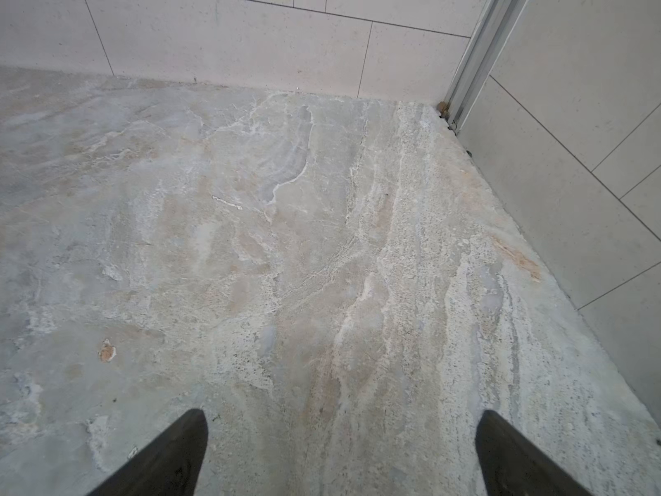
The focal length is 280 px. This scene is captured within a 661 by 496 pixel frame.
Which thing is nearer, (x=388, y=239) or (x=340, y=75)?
(x=388, y=239)

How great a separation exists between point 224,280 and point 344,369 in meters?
0.101

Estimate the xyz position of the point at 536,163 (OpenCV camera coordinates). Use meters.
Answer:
(0.251, -0.094, 0.340)

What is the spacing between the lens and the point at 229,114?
32.6cm

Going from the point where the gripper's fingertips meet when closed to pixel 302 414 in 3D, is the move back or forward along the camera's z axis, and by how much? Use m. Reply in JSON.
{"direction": "forward", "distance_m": 0.062}

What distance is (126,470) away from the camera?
65 mm

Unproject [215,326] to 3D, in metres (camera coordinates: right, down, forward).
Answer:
(-0.073, 0.047, 0.176)

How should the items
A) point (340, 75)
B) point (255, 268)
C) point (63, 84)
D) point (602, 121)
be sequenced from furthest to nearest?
point (340, 75), point (63, 84), point (602, 121), point (255, 268)

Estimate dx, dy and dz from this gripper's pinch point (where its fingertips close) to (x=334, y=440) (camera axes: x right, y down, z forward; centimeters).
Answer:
(0.2, 4.3, 5.7)

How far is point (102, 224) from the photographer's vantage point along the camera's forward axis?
0.689 ft

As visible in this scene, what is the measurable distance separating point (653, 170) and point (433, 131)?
0.217 metres

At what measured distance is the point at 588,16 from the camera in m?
0.295

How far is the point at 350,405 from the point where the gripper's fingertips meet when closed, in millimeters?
76

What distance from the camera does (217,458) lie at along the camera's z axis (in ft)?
0.442

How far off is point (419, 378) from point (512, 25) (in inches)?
17.28

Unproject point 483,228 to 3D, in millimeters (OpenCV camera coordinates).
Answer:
(153, -17, 276)

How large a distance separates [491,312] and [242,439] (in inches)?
7.73

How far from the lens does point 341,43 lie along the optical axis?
0.373 meters

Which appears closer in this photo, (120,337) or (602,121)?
(120,337)

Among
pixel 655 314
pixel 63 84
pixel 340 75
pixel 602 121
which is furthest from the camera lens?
pixel 340 75

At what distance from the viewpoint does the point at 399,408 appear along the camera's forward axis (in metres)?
0.163

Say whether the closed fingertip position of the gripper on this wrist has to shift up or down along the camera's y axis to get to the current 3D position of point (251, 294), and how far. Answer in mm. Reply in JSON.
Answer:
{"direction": "up", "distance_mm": 26}

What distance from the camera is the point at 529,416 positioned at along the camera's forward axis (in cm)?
17.2

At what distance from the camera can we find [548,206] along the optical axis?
321mm

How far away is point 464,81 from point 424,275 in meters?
0.342

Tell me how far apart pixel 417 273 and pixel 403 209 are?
7.1cm

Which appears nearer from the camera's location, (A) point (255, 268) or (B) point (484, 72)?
(A) point (255, 268)
